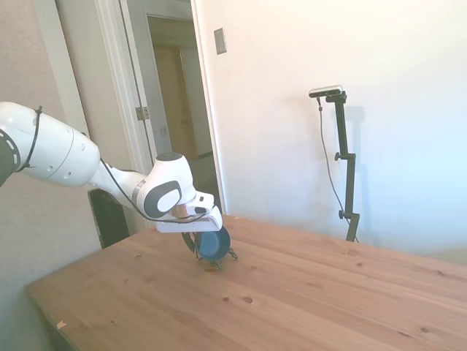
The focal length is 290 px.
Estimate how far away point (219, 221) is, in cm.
83.0
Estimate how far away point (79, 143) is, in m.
0.512
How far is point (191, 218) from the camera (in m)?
0.833
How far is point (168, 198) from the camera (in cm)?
70.4
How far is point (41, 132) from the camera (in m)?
0.459
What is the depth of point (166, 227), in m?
0.860
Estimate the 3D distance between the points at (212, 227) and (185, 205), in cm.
11.5
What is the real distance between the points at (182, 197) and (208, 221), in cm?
11.7
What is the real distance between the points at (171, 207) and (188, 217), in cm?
11.3
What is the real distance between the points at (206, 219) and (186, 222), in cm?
6.0
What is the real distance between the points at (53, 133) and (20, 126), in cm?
4.7
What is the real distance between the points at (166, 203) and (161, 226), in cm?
18.5
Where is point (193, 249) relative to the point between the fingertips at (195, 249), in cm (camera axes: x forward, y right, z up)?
-1.5, -0.5, 0.4
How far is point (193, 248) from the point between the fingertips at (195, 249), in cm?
1.6
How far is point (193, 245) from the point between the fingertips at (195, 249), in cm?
2.8
